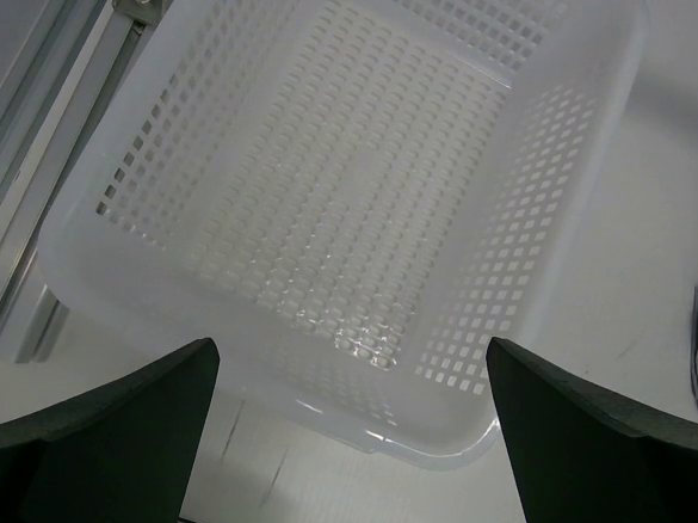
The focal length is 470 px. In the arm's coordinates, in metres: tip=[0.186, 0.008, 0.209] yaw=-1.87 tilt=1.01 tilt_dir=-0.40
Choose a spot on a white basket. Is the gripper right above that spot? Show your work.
White basket: pixel (331, 188)
Where the gripper would land: (313, 348)
Gap right in the picture: about 0.012 m
Gap up in the picture: about 0.123 m
Picture right, in the arm's axes = (cos(yaw), sin(yaw)) = (cos(-1.87), sin(-1.87)) = (-0.295, -0.956)
Picture up, in the arm's axes = (-sin(yaw), cos(yaw)) = (0.956, -0.295)
Move = gap right * picture right + gap up * picture up = 0.012 * (-0.295, -0.956) + 0.123 * (0.956, -0.295) = (0.114, -0.048) m
New position = tip + move = (0.186, 0.008) + (0.114, -0.048) = (0.300, -0.040) m
Distance to move = sqrt(0.114^2 + (-0.048)^2) = 0.124 m
Lined up (within 0.02 m)? 0.124 >= 0.02, so no
